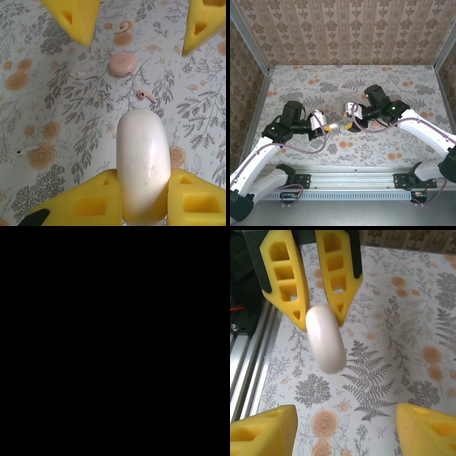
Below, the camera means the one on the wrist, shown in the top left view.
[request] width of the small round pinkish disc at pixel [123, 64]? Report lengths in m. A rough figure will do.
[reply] 0.05 metres
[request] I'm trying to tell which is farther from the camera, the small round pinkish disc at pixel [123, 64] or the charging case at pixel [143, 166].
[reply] the small round pinkish disc
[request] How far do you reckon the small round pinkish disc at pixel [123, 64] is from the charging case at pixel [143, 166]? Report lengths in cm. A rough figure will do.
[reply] 33 centimetres
